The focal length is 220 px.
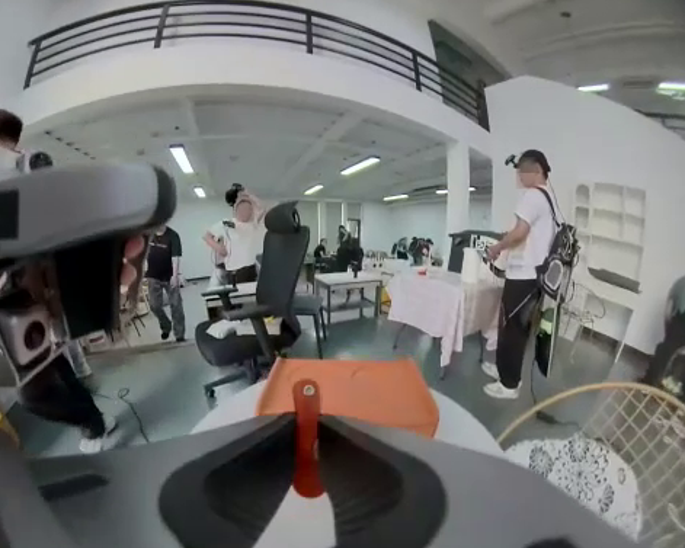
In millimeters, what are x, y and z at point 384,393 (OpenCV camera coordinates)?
(64, 168, 285)

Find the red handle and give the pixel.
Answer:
(306, 439)

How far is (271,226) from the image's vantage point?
132.5 cm

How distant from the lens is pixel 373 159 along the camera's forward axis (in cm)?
369.3

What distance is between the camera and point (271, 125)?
109.65 inches

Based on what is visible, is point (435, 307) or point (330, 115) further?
point (330, 115)

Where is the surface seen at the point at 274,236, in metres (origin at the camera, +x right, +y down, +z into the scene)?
(-0.426, -0.247, 1.351)

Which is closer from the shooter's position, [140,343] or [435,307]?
[435,307]

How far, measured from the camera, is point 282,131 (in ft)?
9.851

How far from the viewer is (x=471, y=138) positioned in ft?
9.583

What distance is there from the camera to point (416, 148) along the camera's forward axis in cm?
384.4

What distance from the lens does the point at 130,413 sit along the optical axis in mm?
854

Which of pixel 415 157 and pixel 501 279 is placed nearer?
pixel 501 279

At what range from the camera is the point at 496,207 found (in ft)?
10.519

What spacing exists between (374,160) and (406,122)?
1.241m

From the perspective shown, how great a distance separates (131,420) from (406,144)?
4948 millimetres

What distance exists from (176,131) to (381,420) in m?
3.640

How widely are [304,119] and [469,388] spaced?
350.1cm
